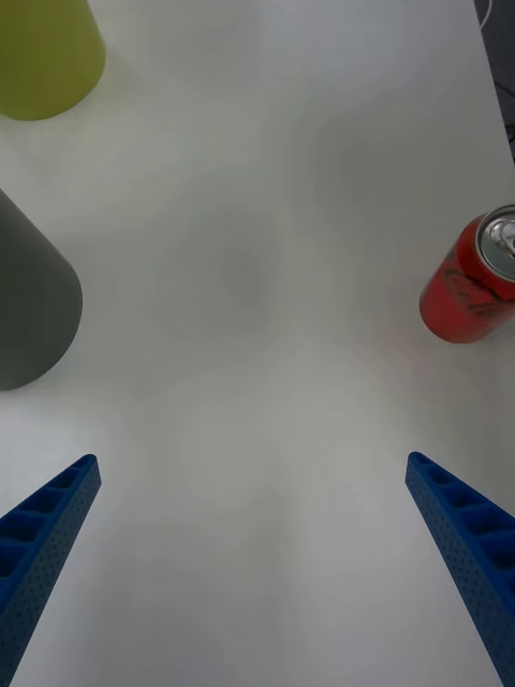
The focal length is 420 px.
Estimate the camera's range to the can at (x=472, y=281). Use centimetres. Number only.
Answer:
27.3
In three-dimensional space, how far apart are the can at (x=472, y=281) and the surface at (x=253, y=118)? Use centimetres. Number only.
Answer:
31.3
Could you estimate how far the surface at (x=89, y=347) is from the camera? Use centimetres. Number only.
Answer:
40.5
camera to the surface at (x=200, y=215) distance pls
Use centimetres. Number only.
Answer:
43.2
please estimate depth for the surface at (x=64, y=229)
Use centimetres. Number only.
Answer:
44.6
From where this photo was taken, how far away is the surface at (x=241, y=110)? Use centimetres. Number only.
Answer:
46.4
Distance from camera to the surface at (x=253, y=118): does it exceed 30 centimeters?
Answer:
Yes.
